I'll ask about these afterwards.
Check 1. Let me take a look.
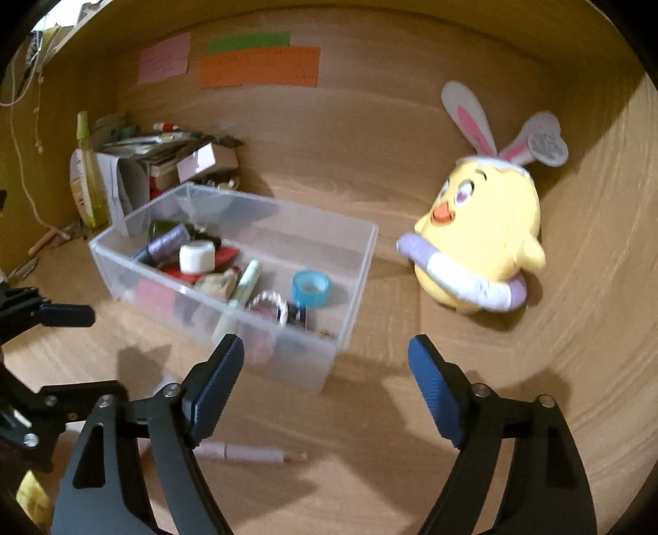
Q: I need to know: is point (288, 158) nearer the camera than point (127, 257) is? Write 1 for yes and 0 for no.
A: 0
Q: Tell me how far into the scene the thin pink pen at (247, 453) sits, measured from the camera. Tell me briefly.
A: Close to 13.4 centimeters.
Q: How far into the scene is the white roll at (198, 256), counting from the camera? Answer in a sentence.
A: I'd estimate 22.9 centimeters.
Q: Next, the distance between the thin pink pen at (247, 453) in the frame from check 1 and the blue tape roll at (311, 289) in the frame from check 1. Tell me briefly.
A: Approximately 17.0 centimeters.
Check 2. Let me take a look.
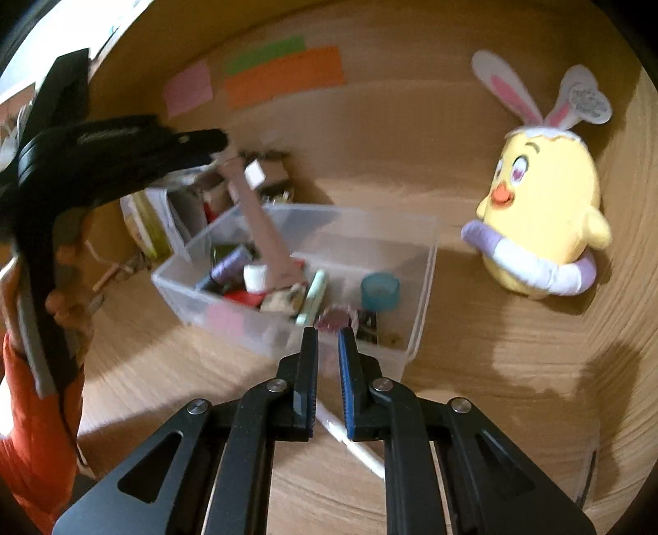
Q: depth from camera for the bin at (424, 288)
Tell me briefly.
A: Depth: 16.1 centimeters.
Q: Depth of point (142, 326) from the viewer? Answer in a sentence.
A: Point (142, 326) sits about 28.3 centimeters away.
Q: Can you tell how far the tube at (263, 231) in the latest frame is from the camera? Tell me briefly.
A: 18.2 centimeters.
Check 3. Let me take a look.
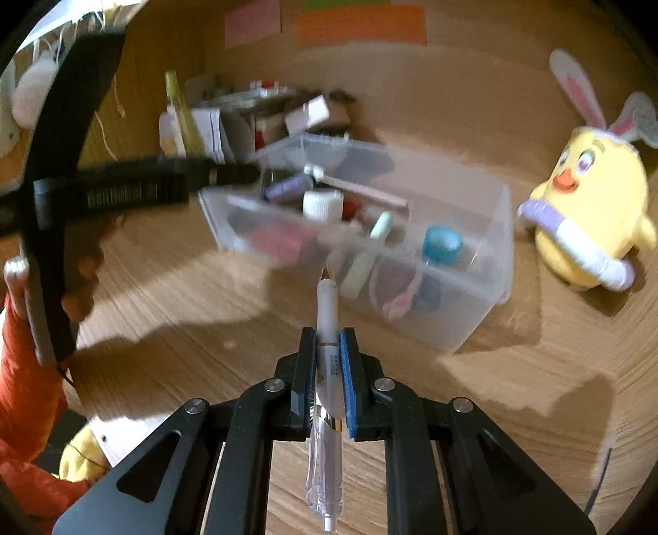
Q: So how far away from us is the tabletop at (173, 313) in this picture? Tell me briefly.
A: Maybe 20.5 centimeters.
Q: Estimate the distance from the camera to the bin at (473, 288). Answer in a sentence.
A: The bin at (473, 288) sits about 11.3 centimeters away.
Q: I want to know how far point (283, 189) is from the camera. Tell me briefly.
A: Close to 23.1 centimeters.
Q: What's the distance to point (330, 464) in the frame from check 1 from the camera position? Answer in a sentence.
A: It's about 14.0 centimeters away.
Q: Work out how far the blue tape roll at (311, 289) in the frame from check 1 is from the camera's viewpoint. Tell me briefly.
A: Estimated at 26.2 centimeters.
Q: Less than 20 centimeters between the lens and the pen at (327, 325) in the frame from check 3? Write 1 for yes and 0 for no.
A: 1
